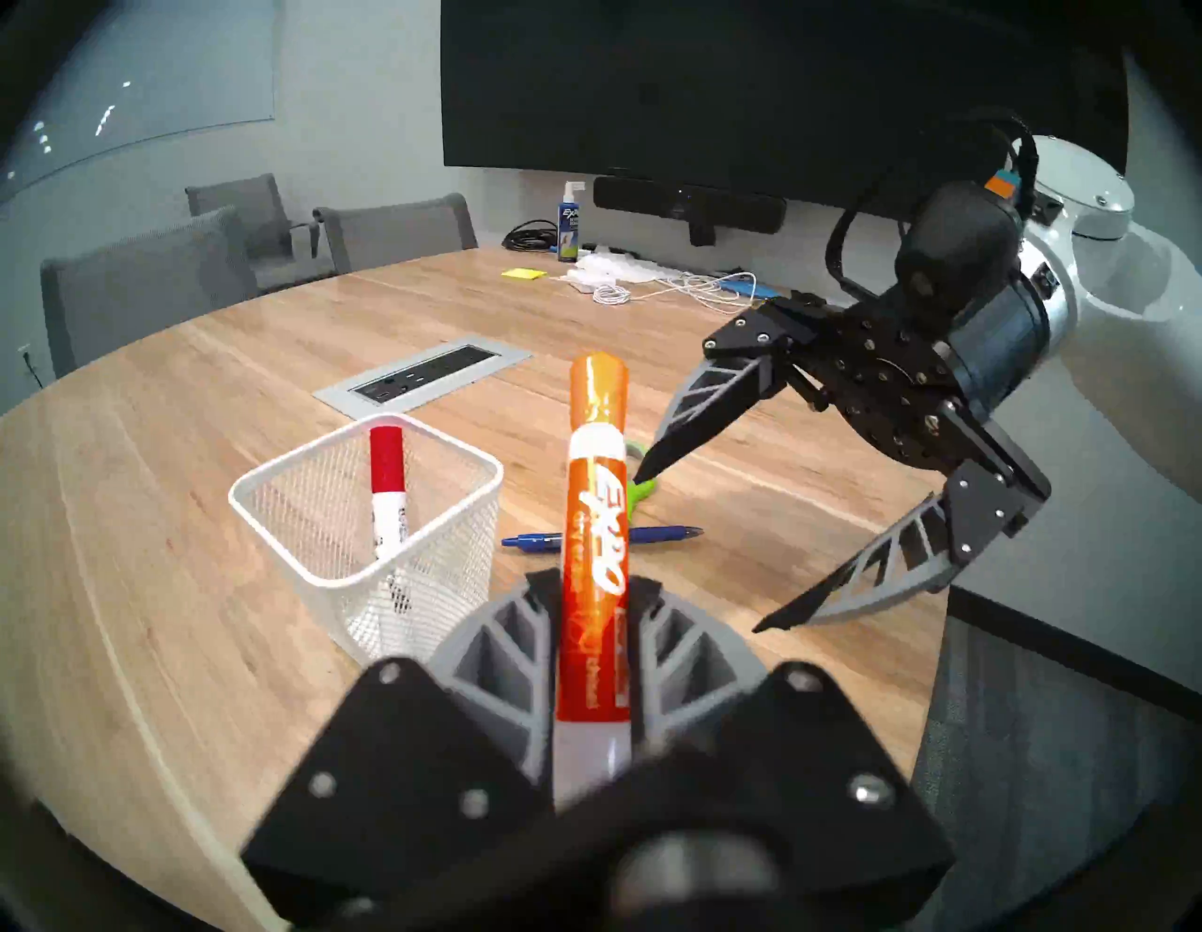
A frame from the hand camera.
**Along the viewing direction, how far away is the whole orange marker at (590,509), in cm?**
about 11.7 centimetres

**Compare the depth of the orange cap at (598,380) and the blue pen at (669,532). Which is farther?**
the blue pen

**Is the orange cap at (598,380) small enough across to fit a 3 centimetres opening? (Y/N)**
Y

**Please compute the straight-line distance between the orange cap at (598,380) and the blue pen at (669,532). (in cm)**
about 20.2 centimetres

